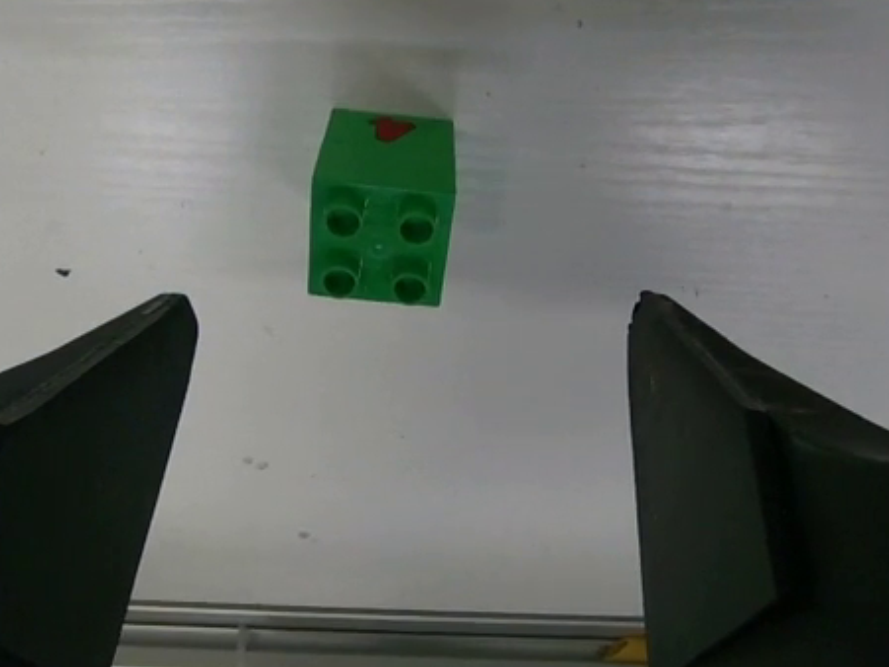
| distance from camera to the green lego at (383,182) (m) | 0.167 |
| the green lego at (383,182) real width (m) | 0.030 |
| real length of the green lego at (383,182) (m) | 0.047 |
